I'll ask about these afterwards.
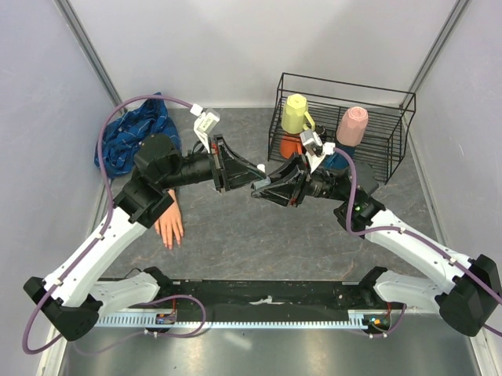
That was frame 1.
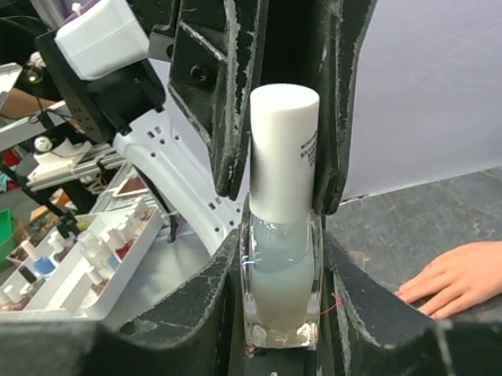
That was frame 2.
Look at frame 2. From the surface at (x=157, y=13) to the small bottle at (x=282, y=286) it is 23 cm.
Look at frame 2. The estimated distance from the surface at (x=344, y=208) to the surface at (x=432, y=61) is 28 cm.
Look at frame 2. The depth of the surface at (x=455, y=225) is 62 cm.
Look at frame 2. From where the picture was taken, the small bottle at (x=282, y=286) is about 11 cm away.
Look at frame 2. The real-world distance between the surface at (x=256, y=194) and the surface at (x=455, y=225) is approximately 59 cm.
